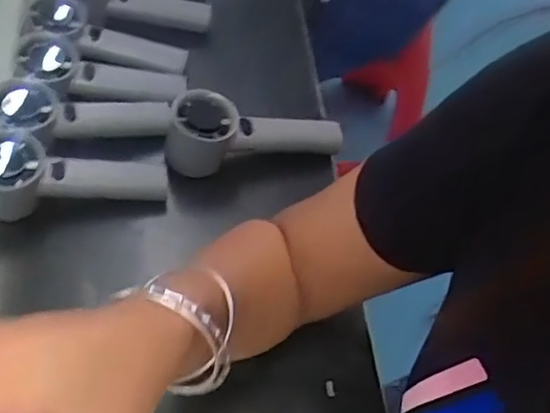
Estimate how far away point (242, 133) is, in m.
0.518
